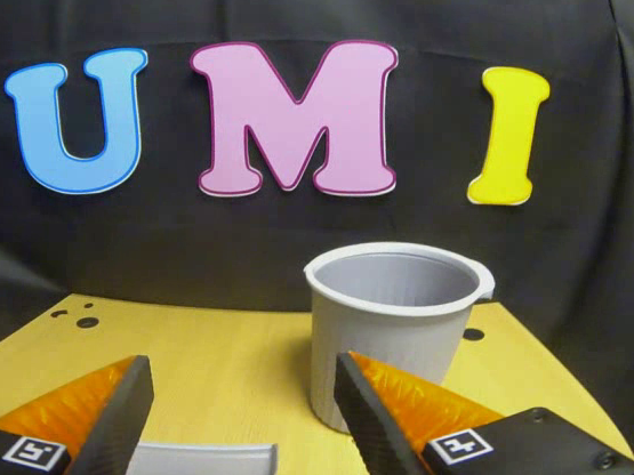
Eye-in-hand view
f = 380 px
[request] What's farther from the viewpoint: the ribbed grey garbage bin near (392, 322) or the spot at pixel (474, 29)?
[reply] The spot at pixel (474, 29) is further away.
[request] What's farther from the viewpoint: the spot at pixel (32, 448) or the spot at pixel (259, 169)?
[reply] The spot at pixel (259, 169) is further away.
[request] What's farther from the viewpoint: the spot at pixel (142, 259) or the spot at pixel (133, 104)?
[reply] The spot at pixel (142, 259) is further away.
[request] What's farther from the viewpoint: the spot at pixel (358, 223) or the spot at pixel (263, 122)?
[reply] The spot at pixel (358, 223) is further away.
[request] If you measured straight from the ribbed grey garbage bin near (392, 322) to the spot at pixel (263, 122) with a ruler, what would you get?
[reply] Roughly 41.5 centimeters in a straight line.
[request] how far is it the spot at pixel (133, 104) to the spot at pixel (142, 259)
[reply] Roughly 34.2 centimeters.
